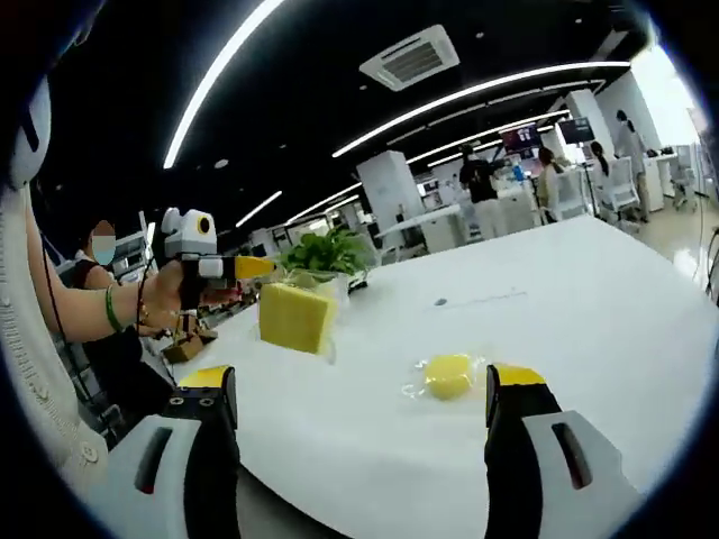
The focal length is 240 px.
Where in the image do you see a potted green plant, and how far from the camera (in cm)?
[326, 254], 87.8 cm

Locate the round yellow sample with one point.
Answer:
[448,375]

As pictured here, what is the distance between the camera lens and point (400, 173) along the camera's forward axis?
565.8 cm

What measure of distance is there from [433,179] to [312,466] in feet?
21.496

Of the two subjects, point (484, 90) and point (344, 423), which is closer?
point (344, 423)

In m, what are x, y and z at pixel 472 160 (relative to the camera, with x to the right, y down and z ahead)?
(1.328, -1.256, 2.410)

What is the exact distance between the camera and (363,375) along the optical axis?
45.8cm

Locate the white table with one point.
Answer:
(585, 325)

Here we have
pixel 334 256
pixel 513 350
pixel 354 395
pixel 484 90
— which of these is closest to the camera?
pixel 513 350

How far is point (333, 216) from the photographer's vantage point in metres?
5.805

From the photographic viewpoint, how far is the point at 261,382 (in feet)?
1.835

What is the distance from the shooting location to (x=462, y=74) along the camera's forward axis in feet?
8.331

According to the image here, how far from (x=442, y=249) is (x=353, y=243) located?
2.634 m

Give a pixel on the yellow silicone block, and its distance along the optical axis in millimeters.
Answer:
[298, 316], 259 millimeters

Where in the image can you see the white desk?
(585, 302)

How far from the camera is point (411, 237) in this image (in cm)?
477.6

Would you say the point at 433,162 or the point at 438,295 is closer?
the point at 438,295

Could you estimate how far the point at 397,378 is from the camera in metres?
0.408

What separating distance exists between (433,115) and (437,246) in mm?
3182

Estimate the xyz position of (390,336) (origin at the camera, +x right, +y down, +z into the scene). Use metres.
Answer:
(0.074, 0.180, 0.579)

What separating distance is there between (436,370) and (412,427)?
10.1 cm

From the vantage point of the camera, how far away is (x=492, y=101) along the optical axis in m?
3.772
